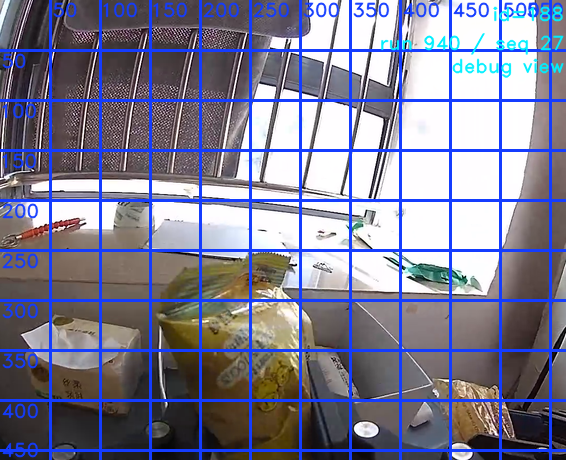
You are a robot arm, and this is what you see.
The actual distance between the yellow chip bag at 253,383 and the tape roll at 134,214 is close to 64.1 cm.
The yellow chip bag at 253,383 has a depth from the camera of 7.2 cm.
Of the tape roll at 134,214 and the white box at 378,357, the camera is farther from the tape roll.
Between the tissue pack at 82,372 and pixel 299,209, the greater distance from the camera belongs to pixel 299,209.
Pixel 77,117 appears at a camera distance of 68.0 cm.
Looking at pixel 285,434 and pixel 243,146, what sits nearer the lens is pixel 285,434.
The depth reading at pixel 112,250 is 50.1 cm.
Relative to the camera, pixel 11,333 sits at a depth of 34.1 cm.
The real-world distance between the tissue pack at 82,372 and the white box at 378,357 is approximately 38.1 cm.
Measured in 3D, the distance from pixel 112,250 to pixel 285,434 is 52.0 cm.
